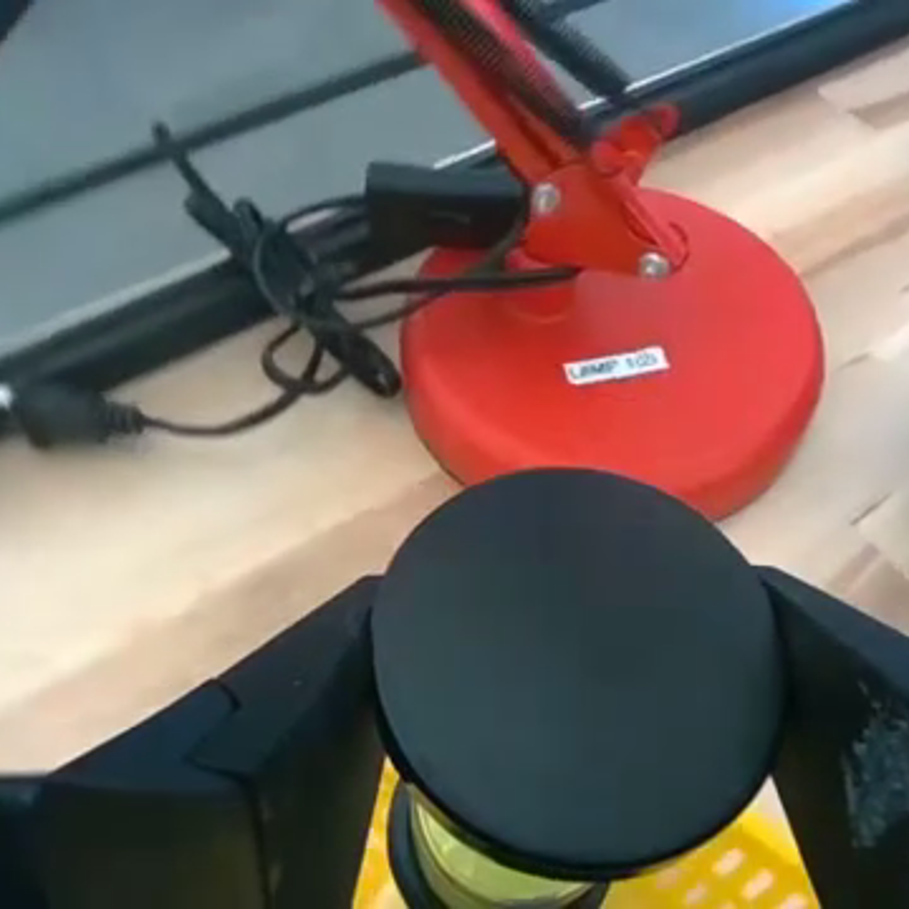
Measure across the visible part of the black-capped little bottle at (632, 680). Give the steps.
Real size ≈ 4.4 cm
Opposite edges: (381, 705), (783, 666)
Apparent size = sqrt((783 - 381)^2 + (705 - 666)^2) = 404 px
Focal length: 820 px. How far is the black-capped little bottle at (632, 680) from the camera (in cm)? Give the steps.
Depth = focal length * real size / apparent size = 820 * 4.4 / 404 = 8.9 cm
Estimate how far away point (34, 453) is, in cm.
28.0
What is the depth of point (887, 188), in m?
0.36
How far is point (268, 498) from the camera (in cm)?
27.0
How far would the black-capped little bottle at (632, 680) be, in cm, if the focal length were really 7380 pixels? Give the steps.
Depth = focal length * real size / apparent size = 7380 * 4.4 / 404 = 80.4 cm
